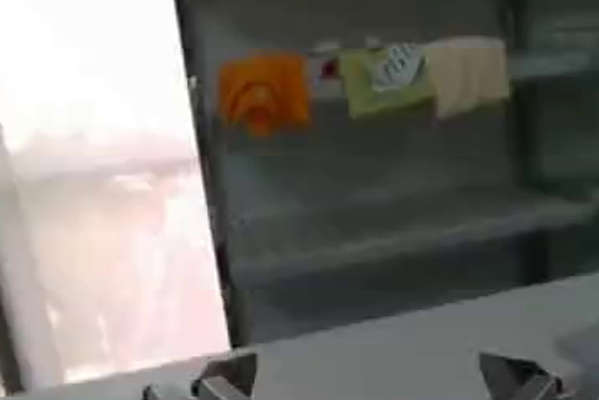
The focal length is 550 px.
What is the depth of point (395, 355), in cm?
59.5
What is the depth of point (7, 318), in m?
1.69
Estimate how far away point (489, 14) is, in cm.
162.4
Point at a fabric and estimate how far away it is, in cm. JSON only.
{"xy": [465, 59], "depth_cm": 122.2}
